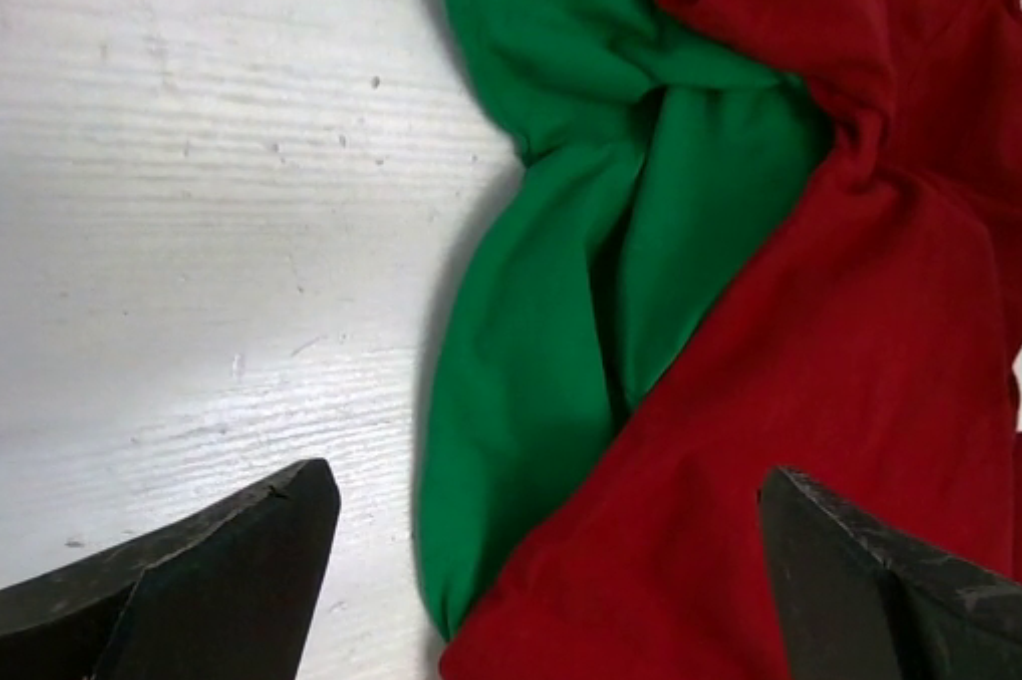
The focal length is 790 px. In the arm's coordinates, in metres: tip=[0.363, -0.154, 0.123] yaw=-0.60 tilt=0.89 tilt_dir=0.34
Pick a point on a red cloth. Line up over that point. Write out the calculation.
Red cloth: at (619, 666)
Going straight down, the gripper lands at: (343, 389)
Offset right in the picture ≈ 0.076 m
Offset up in the picture ≈ -0.099 m
Picture right, in the arm's axes = (cos(yaw), sin(yaw)) = (cos(-0.60), sin(-0.60)) = (0.825, -0.565)
Picture up, in the arm's axes = (-sin(yaw), cos(yaw)) = (0.565, 0.825)
Move = offset right × picture right + offset up × picture up = 0.076 × (0.825, -0.565) + (-0.099) × (0.565, 0.825) = (0.007, -0.125) m
Goal = tip + move = (0.363, -0.154) + (0.007, -0.125) = (0.370, -0.279) m
Length of the move = √(0.007² + (-0.125)²) = 0.125 m
Already lined up (within 0.02 m)? 0.125 ≥ 0.02, so no
